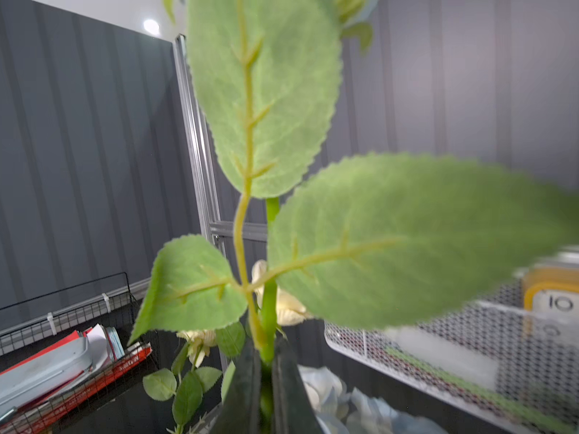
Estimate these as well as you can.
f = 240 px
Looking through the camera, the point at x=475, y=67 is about 28.4 cm away.
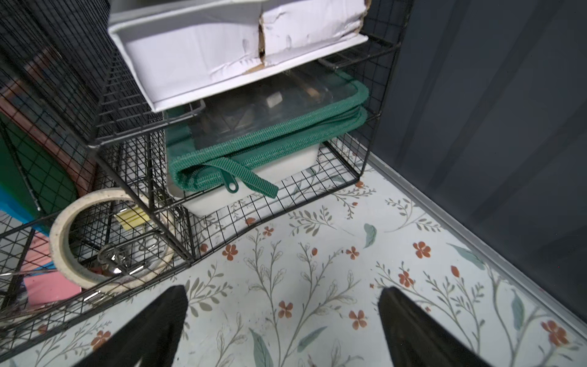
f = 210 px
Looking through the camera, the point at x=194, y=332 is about 18.3 cm away.
